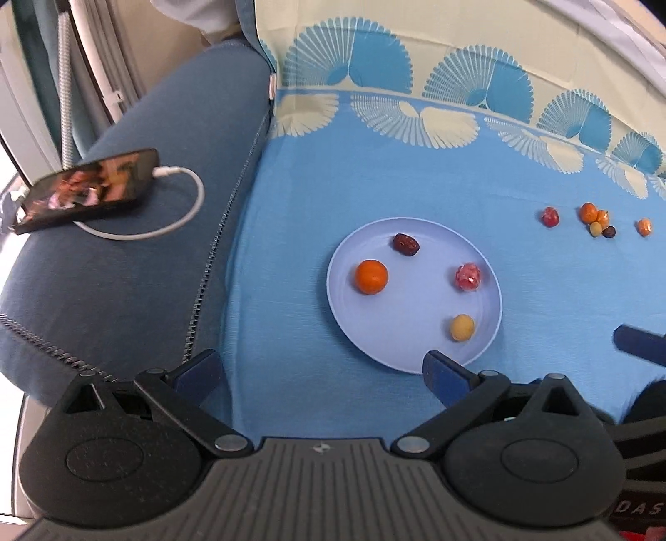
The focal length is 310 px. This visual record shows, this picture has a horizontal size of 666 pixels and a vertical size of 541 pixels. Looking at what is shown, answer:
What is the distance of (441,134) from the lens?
0.52 m

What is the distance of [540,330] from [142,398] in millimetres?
387

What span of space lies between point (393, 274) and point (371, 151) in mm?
252

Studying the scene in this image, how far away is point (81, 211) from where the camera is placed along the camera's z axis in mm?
190

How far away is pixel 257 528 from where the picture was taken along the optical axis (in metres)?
0.04

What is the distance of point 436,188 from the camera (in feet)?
1.44

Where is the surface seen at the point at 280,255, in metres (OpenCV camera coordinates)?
(-0.052, -0.026, 0.365)

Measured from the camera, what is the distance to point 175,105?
0.32 metres

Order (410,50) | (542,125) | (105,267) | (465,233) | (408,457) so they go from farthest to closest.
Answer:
(542,125), (410,50), (465,233), (105,267), (408,457)

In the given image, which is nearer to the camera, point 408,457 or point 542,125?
point 408,457

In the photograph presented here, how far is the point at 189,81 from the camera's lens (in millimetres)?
364

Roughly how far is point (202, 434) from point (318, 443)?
0.03 metres

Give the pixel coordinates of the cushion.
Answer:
[125,266]

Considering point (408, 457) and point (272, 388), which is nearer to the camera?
point (408, 457)

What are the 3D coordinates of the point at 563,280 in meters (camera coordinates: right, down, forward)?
(0.337, 0.004, 0.340)

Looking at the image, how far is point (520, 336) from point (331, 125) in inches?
18.74

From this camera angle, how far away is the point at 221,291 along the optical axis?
12.35 inches

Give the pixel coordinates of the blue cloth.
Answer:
[416, 174]

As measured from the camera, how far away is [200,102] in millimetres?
338
